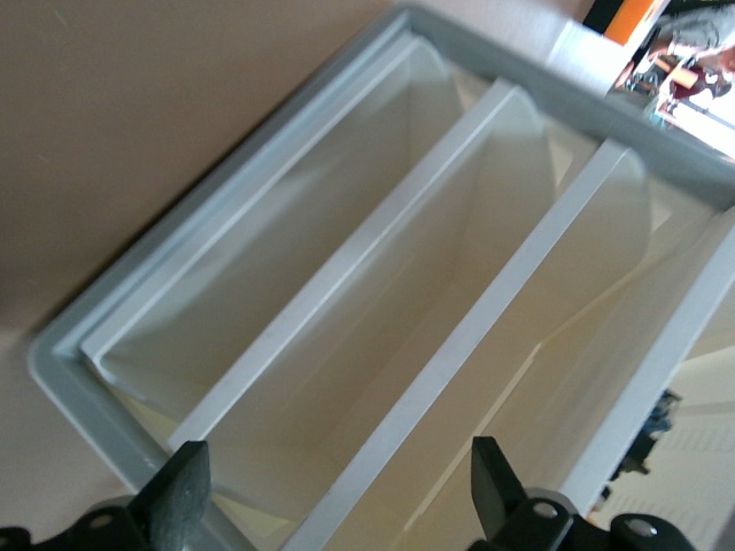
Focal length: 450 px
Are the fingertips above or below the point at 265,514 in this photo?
Above.
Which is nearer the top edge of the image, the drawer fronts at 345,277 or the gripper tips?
The drawer fronts at 345,277.
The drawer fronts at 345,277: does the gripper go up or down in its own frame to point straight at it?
Up.
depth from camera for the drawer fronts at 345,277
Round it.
Around 20 centimeters.
